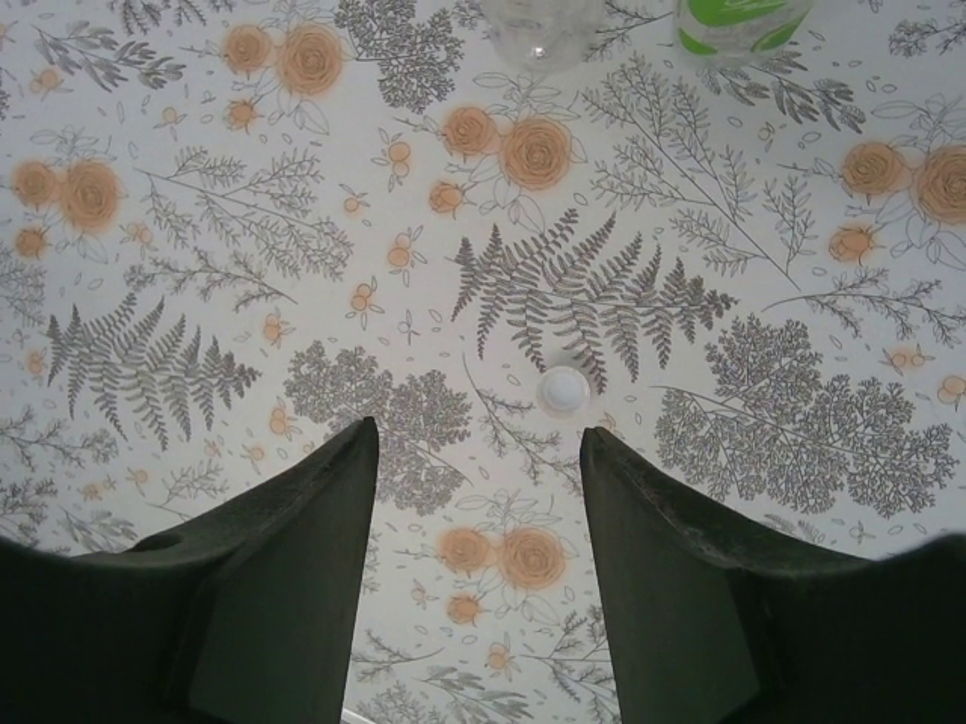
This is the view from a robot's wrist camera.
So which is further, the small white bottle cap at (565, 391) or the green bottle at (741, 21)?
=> small white bottle cap
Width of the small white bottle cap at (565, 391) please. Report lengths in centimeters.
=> 3.0
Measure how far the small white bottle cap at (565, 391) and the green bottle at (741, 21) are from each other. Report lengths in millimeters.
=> 197
